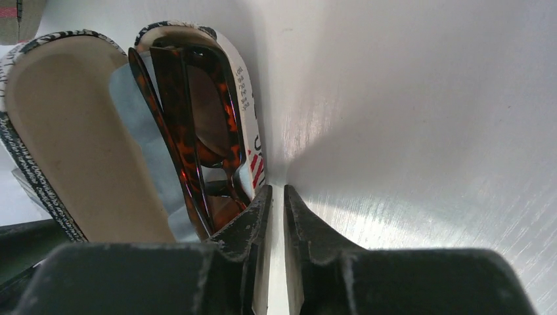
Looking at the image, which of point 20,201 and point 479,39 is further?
point 20,201

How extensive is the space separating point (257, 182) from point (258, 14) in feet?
0.242

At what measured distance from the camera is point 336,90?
107 mm

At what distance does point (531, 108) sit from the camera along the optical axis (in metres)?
0.078

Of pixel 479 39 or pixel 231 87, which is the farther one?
pixel 231 87

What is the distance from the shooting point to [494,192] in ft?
0.308

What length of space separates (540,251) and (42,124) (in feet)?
0.627

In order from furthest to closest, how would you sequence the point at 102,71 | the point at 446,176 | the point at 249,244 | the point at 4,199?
the point at 4,199
the point at 102,71
the point at 446,176
the point at 249,244

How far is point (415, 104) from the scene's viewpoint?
0.308 ft

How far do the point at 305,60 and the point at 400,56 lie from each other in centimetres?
3.5

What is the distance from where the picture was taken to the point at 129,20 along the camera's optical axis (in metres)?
0.152

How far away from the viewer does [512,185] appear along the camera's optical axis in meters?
0.090

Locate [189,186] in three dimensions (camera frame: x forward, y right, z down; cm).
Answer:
(13.9, -4.5, 1.4)

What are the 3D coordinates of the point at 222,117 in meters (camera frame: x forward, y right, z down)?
(0.123, -0.025, -0.018)

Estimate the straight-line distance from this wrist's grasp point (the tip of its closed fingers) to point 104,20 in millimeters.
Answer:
142

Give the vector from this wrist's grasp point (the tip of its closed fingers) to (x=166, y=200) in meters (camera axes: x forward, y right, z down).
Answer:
(0.001, -0.059, 0.006)

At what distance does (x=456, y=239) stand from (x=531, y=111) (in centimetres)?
5.6

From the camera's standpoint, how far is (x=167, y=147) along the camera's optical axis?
0.438 feet

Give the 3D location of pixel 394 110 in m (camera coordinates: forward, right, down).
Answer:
(0.099, 0.040, -0.017)

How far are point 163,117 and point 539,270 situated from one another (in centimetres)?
15.7

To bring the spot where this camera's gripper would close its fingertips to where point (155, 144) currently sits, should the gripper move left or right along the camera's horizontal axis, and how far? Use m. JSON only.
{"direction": "left", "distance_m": 0.058}

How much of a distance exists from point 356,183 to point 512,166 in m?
0.054

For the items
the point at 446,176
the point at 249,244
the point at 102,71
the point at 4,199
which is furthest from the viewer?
the point at 4,199

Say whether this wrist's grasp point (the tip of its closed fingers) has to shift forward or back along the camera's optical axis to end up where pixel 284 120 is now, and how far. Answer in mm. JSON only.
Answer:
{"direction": "back", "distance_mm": 21}

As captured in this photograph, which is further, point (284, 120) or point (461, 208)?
point (284, 120)

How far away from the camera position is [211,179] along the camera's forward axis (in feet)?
0.460

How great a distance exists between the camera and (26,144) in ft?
0.359
